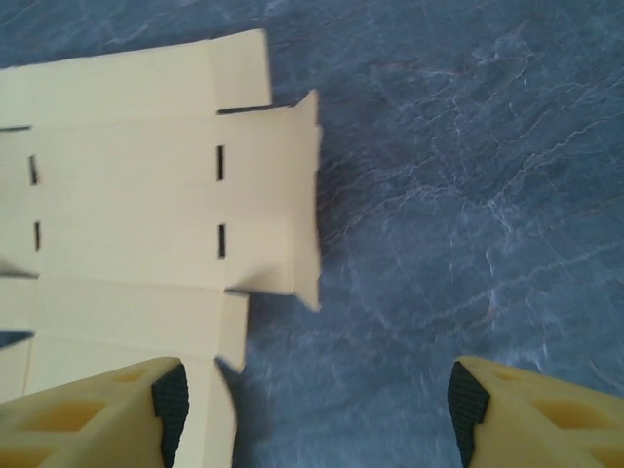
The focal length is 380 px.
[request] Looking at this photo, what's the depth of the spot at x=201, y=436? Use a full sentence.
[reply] Looking through the camera, the spot at x=201, y=436 is about 21.5 centimetres away.
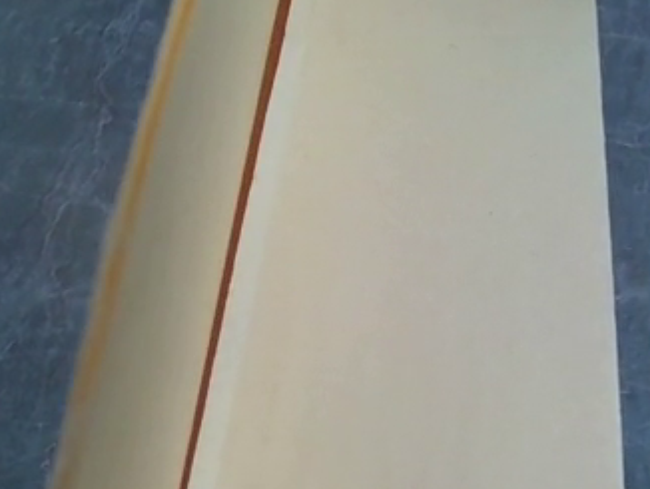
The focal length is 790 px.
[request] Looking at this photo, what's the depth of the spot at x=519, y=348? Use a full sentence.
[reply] Looking through the camera, the spot at x=519, y=348 is about 8.0 centimetres away.
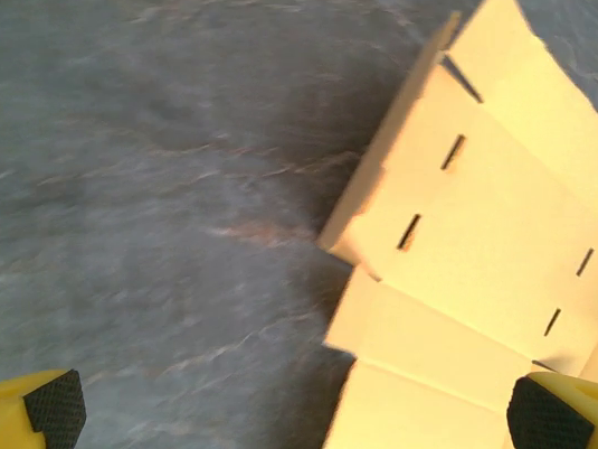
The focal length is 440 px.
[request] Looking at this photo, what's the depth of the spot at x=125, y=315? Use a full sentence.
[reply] Looking through the camera, the spot at x=125, y=315 is about 16.0 centimetres away.
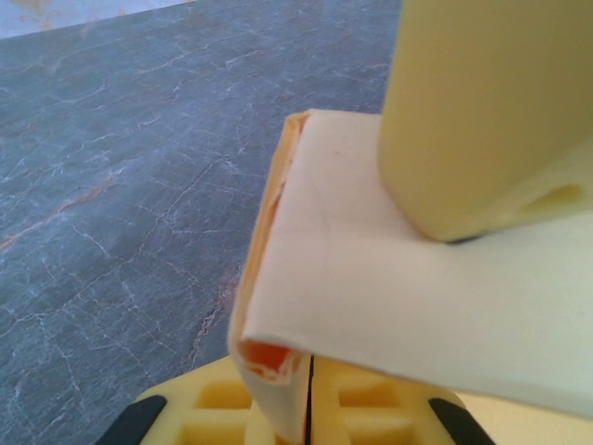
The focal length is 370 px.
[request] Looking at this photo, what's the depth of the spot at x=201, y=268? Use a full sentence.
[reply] Looking through the camera, the spot at x=201, y=268 is about 15.9 centimetres away.
